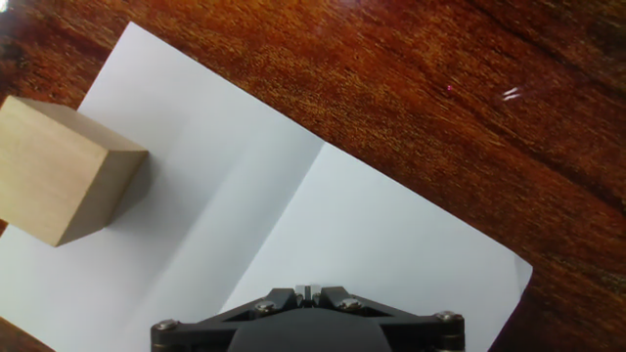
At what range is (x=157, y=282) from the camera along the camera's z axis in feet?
0.961

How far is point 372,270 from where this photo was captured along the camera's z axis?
0.294 meters

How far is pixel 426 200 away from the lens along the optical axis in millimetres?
294

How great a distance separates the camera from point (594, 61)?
29.4 cm

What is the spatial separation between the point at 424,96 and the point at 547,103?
0.266ft

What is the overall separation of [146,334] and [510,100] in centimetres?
28.7

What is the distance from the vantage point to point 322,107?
29.2 cm

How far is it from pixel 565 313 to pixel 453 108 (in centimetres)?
15.8

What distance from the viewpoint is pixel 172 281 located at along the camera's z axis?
11.54 inches

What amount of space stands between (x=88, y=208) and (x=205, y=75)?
0.108 metres

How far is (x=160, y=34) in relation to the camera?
0.289 meters

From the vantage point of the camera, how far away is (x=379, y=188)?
293 mm

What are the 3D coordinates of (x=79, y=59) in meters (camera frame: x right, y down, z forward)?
(-0.154, -0.074, 0.289)

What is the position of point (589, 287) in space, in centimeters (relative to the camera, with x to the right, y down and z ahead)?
(18.4, 7.8, 29.9)

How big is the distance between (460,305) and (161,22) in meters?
0.271

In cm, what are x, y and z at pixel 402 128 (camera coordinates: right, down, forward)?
(5.8, -2.9, 29.3)

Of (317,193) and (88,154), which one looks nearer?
(88,154)

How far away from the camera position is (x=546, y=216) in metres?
0.297

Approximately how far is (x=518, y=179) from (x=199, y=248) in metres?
0.217

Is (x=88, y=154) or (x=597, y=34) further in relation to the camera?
(x=597, y=34)

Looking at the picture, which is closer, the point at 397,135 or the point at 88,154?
the point at 88,154
